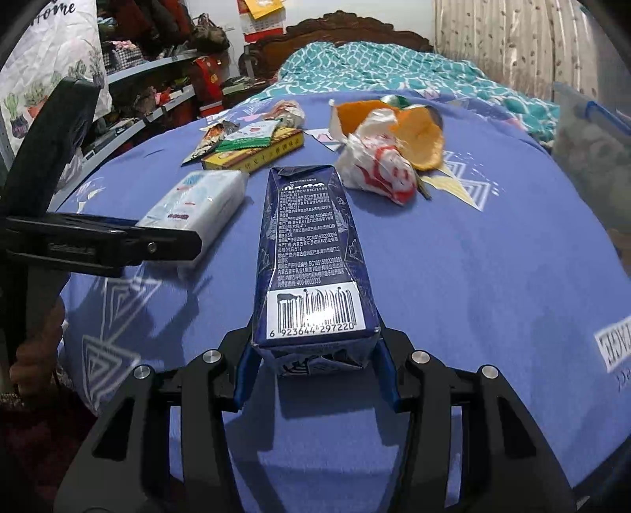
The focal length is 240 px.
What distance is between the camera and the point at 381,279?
0.15 meters

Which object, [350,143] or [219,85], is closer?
[350,143]

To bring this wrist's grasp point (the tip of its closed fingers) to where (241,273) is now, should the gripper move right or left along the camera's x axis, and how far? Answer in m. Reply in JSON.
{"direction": "left", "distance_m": 0.052}

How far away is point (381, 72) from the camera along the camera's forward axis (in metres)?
1.10

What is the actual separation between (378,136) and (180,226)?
164 millimetres

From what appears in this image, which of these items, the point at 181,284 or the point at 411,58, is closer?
the point at 181,284

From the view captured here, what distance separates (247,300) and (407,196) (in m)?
0.15

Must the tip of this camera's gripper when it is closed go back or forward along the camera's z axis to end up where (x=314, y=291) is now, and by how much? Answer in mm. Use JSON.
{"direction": "back", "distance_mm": 43}

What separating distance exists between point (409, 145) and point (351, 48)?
6.742 feet

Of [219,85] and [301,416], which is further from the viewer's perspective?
[219,85]

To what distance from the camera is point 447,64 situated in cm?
109.1

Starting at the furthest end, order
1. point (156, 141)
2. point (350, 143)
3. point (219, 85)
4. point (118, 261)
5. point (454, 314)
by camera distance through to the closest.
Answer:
point (219, 85), point (156, 141), point (350, 143), point (454, 314), point (118, 261)

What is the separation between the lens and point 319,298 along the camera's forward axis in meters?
0.08

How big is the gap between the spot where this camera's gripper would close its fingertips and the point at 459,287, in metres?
0.09

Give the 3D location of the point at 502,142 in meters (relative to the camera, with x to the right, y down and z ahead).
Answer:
(0.332, -0.198, 0.301)

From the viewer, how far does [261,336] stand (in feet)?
0.25

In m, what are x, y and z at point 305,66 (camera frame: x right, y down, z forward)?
(-0.074, -1.419, 1.438)

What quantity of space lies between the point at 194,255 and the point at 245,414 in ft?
0.33

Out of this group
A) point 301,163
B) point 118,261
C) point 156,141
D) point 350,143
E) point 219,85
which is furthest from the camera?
point 219,85

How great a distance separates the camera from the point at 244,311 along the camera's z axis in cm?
14.1

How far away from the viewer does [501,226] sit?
0.17 meters

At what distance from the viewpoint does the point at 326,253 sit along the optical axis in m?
0.10

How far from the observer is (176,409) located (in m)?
0.10

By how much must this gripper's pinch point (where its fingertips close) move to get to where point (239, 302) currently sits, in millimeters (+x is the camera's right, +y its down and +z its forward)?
(-49, -6, 17)

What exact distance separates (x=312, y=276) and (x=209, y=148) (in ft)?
1.04

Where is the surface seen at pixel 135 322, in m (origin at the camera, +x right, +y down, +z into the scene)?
(-0.133, 0.051, 0.138)

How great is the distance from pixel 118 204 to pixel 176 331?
0.27 meters
